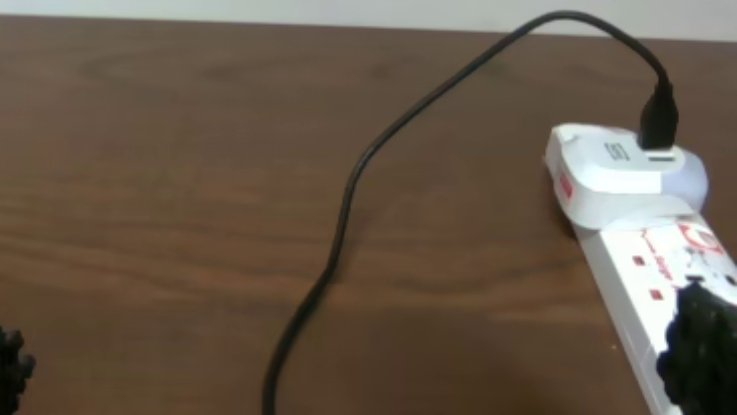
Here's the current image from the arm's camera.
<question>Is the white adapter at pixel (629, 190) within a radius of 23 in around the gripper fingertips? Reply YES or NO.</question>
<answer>YES.</answer>
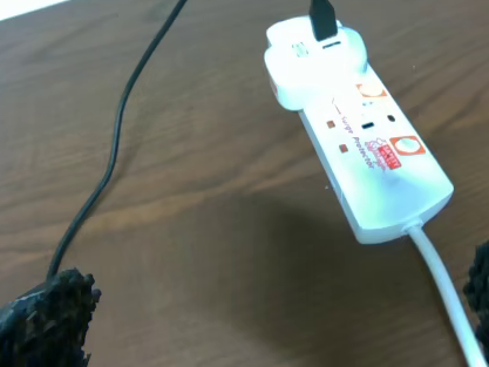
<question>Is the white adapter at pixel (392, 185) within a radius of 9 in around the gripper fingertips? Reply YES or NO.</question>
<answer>YES.</answer>
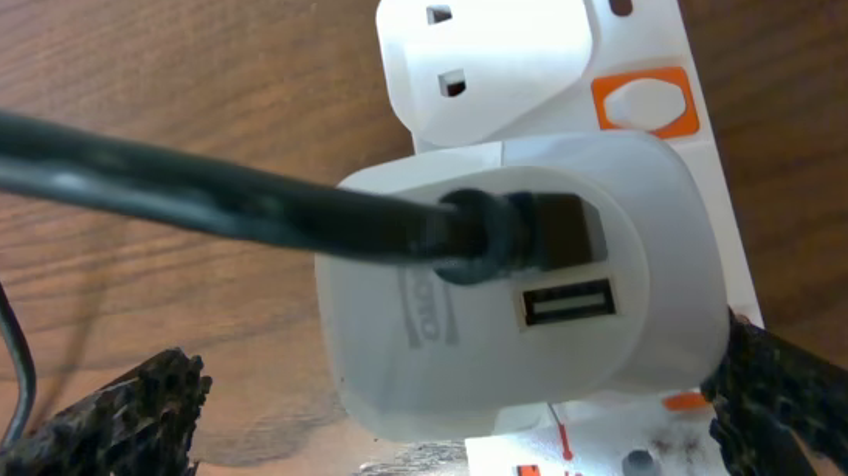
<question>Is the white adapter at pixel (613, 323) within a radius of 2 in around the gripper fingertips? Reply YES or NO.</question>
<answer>YES.</answer>
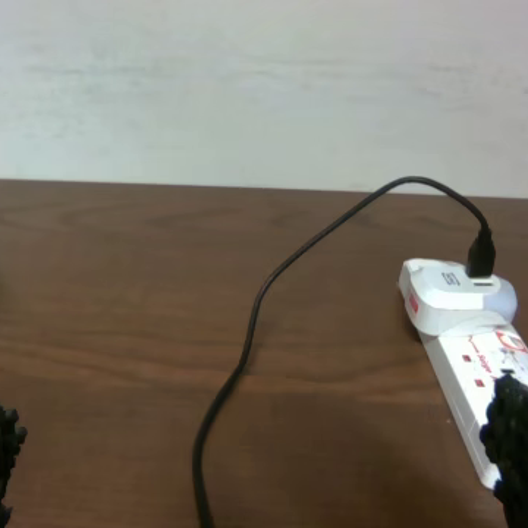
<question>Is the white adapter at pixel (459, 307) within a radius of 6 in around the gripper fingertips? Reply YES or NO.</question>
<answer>NO.</answer>
